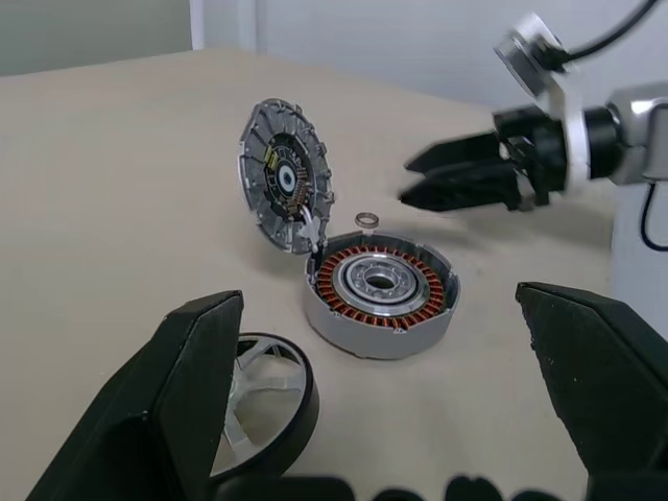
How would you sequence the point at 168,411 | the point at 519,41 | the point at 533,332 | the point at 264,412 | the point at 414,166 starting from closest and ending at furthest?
the point at 168,411
the point at 533,332
the point at 264,412
the point at 519,41
the point at 414,166

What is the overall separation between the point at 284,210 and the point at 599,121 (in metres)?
0.202

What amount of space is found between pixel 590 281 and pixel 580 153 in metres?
0.095

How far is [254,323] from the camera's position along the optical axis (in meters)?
0.224

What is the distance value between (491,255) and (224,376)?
0.251m

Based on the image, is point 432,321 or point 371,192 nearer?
point 432,321

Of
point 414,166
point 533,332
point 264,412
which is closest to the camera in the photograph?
point 533,332

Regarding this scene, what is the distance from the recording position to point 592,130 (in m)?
0.253

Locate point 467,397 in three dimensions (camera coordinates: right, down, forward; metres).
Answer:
(0.065, 0.071, 0.201)

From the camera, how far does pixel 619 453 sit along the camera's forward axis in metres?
0.067

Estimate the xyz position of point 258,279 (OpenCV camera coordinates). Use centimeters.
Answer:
(-4.7, 1.6, 25.3)

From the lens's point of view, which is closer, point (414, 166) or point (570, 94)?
point (570, 94)

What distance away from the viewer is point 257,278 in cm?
25.3

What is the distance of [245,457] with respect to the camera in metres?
0.141

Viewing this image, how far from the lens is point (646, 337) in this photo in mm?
68

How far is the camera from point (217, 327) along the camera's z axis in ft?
0.279

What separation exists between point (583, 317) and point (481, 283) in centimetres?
20.0

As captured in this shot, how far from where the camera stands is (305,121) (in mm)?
243

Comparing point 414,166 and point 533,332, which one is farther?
point 414,166

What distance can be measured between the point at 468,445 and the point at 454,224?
0.181m

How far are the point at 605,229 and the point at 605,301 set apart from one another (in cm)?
31.9

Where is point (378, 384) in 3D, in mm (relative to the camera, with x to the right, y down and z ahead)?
(22, 65, 202)

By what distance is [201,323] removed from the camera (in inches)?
3.05
